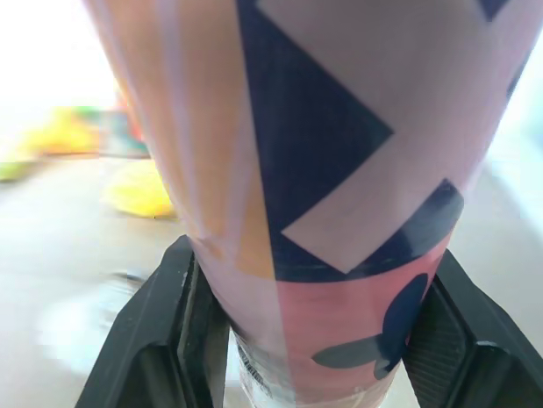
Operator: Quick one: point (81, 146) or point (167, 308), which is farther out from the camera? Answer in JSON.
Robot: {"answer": "point (81, 146)"}
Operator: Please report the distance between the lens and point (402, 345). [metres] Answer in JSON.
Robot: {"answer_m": 0.070}
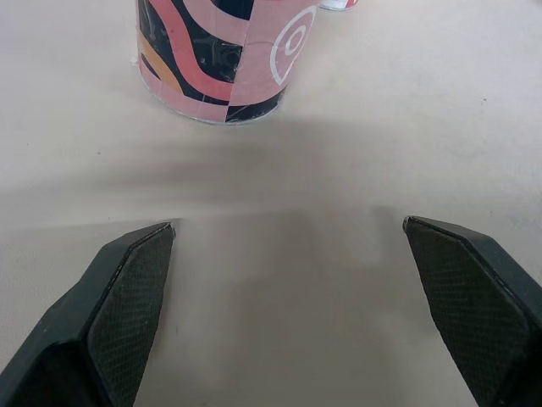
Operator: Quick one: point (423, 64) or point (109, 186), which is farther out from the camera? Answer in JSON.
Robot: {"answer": "point (423, 64)"}
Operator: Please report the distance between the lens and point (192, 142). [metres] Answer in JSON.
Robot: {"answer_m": 0.122}
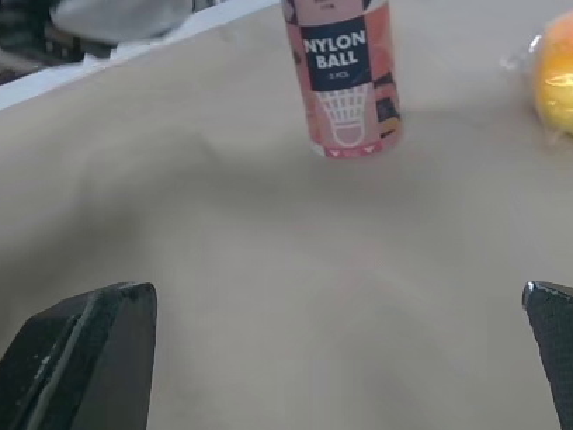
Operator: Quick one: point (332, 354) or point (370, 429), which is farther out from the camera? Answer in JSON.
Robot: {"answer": "point (332, 354)"}
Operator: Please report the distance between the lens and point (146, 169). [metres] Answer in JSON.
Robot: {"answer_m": 0.426}
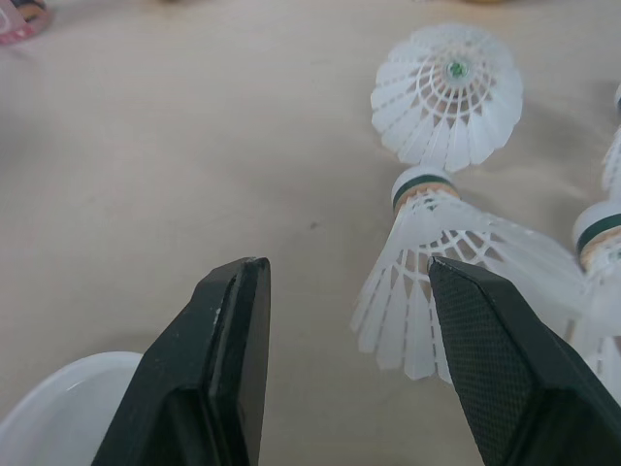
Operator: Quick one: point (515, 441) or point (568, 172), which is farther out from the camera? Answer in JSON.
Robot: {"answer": "point (568, 172)"}
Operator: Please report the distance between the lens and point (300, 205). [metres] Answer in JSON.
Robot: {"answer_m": 0.167}
